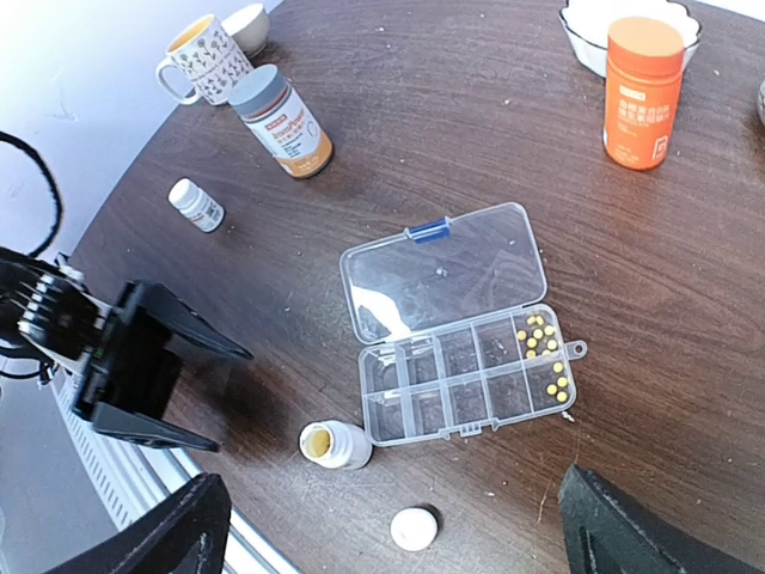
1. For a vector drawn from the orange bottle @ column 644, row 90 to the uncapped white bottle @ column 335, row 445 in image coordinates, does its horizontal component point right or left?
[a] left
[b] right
a
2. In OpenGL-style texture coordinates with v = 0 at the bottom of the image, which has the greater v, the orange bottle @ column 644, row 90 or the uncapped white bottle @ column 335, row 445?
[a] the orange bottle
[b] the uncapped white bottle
a
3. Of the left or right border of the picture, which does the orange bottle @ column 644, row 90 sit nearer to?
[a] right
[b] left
a
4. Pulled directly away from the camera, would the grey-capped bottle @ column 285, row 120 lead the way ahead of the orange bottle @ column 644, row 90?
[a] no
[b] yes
b
